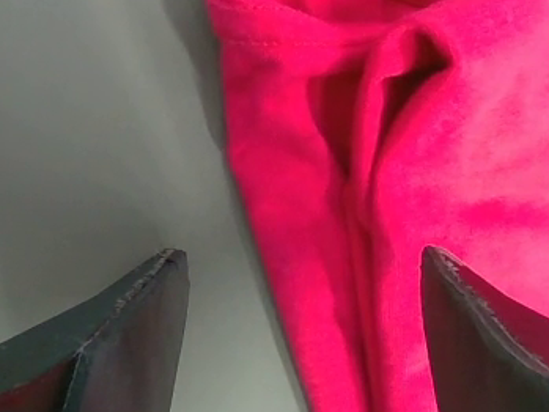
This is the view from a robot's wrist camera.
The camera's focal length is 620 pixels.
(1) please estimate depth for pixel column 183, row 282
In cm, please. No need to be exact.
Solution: 15
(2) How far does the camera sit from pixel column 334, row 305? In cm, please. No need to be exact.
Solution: 17
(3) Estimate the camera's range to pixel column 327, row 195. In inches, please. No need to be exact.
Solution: 6
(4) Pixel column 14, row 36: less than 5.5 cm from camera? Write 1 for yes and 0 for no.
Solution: 0
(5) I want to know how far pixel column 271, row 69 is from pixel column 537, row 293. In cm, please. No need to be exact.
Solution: 11
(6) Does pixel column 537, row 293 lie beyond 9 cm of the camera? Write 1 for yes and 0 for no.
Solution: 1
